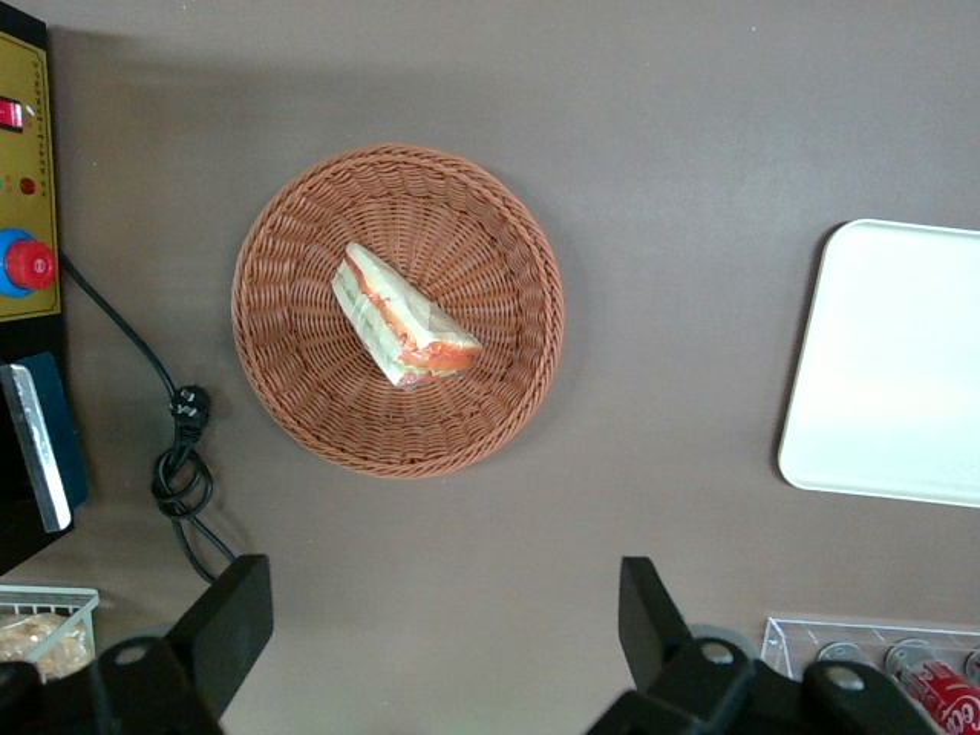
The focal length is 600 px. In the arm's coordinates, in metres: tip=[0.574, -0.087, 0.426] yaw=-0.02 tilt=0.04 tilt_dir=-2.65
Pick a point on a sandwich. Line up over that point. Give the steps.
Sandwich: pixel (401, 319)
Where the gripper would land: (492, 351)
Error right in the image ≈ -0.067 m
Error up in the image ≈ 0.041 m
Image right, in the arm's axes = (cos(yaw), sin(yaw)) = (cos(-0.02), sin(-0.02)) = (1.000, -0.020)
Image up, in the arm's axes = (-sin(yaw), cos(yaw)) = (0.020, 1.000)
Move = error right × image right + error up × image up = -0.067 × (1.000, -0.020) + 0.041 × (0.020, 1.000) = (-0.066, 0.042) m
Target = tip + move = (0.574, -0.087) + (-0.066, 0.042) = (0.508, -0.045) m
Length of the move = √((-0.066)² + 0.042²) = 0.078 m
Lined up before the move (within 0.02 m)? 0.078 ≥ 0.02, so no
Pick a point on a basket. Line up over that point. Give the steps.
Basket: pixel (291, 230)
Where the gripper would land: (492, 351)
Error right in the image ≈ -0.175 m
Error up in the image ≈ 0.114 m
Image right, in the arm's axes = (cos(yaw), sin(yaw)) = (cos(-0.02), sin(-0.02)) = (1.000, -0.020)
Image up, in the arm's axes = (-sin(yaw), cos(yaw)) = (0.020, 1.000)
Move = error right × image right + error up × image up = -0.175 × (1.000, -0.020) + 0.114 × (0.020, 1.000) = (-0.173, 0.118) m
Target = tip + move = (0.574, -0.087) + (-0.173, 0.118) = (0.401, 0.031) m
Length of the move = √((-0.173)² + 0.118²) = 0.209 m
Lined up before the move (within 0.02 m)? 0.209 ≥ 0.02, so no
